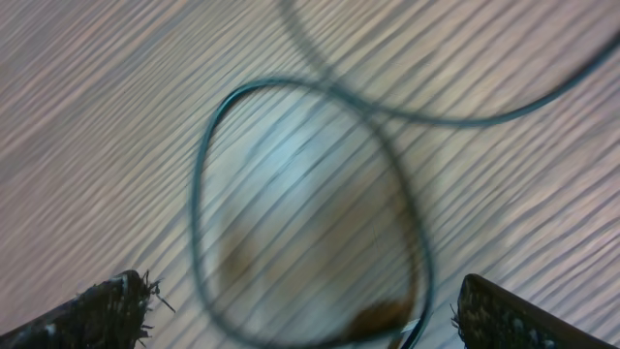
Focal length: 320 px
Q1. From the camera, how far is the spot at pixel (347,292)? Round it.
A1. 7 in

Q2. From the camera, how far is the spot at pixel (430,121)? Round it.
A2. 7 in

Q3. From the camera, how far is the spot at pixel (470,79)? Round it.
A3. 7 in

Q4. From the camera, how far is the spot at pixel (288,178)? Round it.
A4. 7 in

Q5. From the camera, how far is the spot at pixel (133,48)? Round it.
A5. 7 in

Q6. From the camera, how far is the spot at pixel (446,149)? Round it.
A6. 7 in

